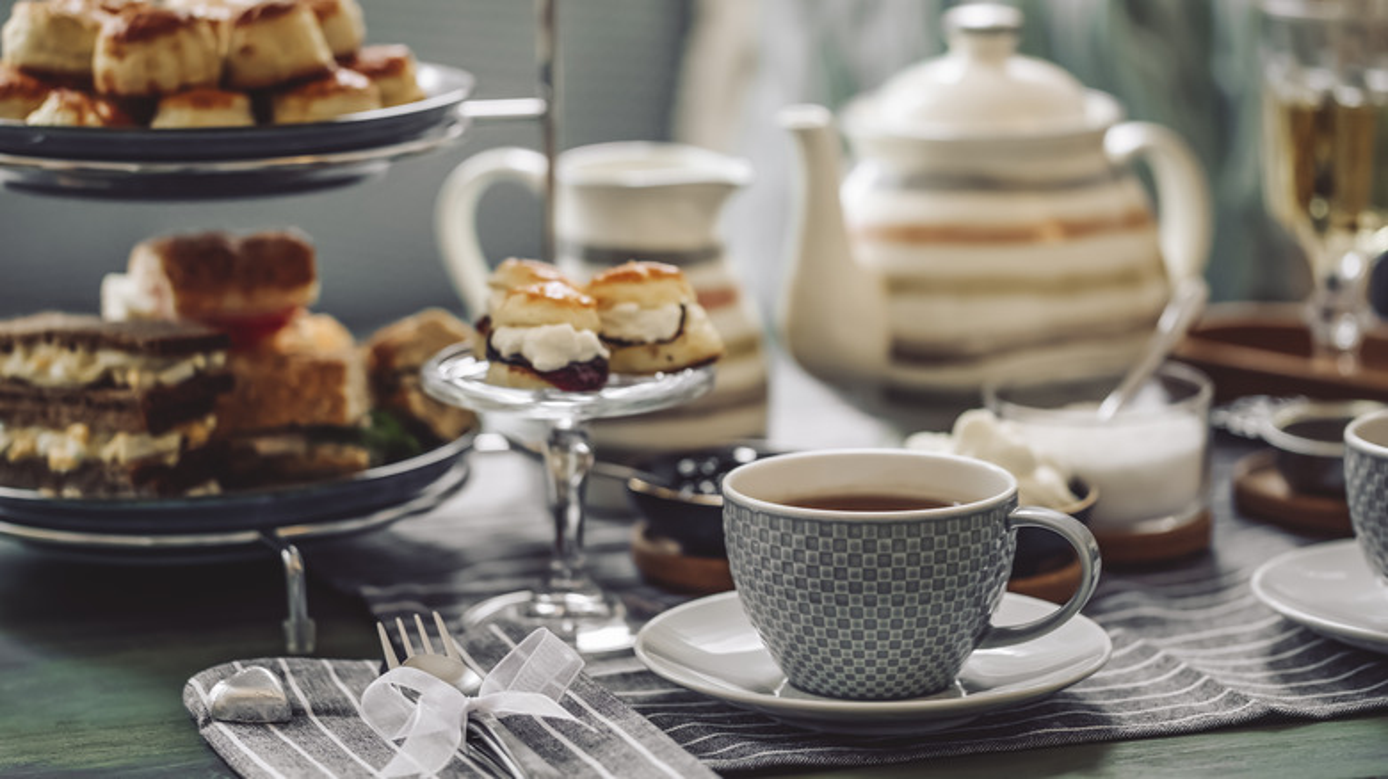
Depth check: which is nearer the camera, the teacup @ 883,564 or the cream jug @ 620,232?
teacup

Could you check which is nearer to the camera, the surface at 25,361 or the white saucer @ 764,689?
white saucer @ 764,689

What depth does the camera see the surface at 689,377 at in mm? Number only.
934

